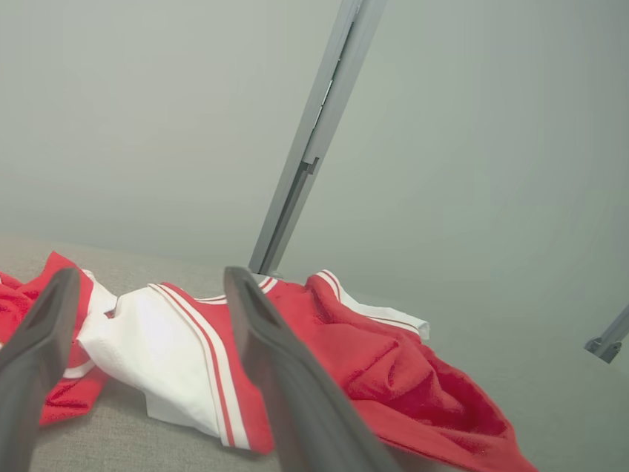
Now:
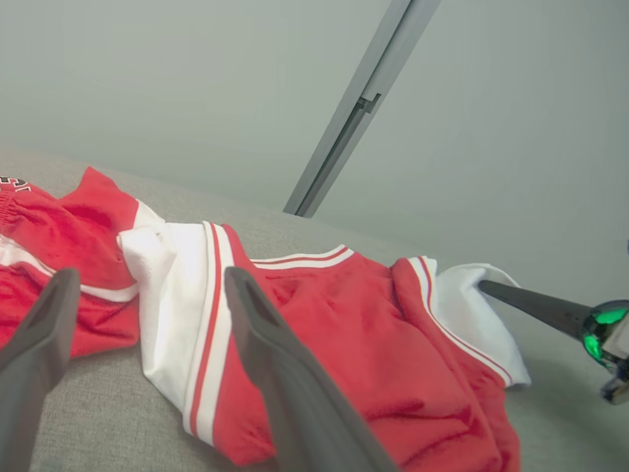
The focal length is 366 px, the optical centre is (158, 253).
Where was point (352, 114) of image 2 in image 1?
[297, 176]
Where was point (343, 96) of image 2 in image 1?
[287, 161]
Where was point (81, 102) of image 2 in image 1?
[53, 183]
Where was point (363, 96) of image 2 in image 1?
[303, 160]
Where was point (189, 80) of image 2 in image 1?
[149, 158]
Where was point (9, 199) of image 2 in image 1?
out of view
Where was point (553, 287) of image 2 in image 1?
[515, 314]
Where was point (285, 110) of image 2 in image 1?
[238, 177]
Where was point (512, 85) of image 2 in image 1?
[434, 139]
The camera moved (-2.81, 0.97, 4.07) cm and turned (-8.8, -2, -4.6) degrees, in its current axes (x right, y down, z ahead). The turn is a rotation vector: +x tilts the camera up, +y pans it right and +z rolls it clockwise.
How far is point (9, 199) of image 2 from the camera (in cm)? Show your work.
In image 1: out of view, so can't triangulate
Depth ≈ 21.5 cm
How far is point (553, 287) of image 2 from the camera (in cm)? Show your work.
In image 1: (515, 314)
Lens distortion: too large to triangulate
Depth ≈ 80.4 cm
